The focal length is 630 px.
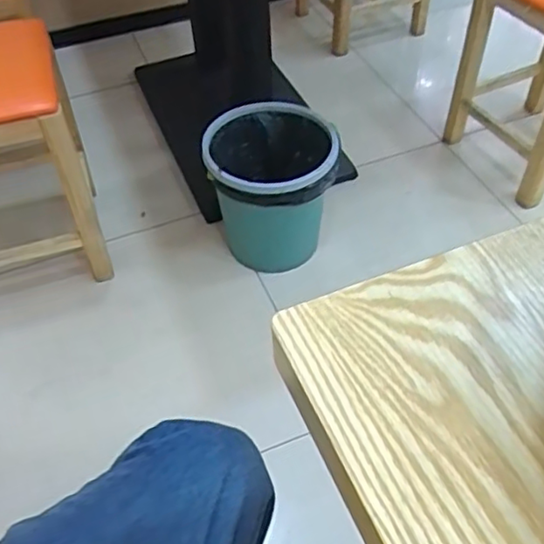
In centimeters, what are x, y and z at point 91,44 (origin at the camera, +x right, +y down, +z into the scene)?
(-58.8, -73.8, 201.6)

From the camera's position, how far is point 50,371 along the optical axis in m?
1.189

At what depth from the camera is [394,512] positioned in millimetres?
278

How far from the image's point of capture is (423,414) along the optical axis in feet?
1.014

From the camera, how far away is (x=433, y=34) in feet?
6.948

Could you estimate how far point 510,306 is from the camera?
13.85 inches

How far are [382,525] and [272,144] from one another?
1110 millimetres

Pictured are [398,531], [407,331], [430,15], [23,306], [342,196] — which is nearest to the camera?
[398,531]

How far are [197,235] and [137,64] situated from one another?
0.793 meters

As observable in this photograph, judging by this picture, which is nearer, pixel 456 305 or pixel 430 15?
pixel 456 305

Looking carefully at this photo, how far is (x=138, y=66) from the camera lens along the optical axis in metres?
1.912

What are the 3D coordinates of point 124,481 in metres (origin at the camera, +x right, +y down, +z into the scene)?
(-0.120, 0.171, 0.516)

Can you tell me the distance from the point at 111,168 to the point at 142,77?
460 mm

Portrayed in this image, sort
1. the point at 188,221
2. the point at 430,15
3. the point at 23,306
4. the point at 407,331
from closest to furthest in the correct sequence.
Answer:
the point at 407,331
the point at 23,306
the point at 188,221
the point at 430,15

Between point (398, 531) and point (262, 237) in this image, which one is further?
point (262, 237)

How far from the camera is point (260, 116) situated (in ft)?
4.249

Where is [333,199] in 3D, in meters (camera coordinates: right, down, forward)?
(0.162, -0.193, 1.660)

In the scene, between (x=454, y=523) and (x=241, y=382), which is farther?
(x=241, y=382)

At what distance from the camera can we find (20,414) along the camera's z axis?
1.135m

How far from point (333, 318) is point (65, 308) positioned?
103.9 cm

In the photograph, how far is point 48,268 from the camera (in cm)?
133.0

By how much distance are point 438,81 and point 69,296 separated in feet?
5.046

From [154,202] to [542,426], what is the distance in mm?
1359
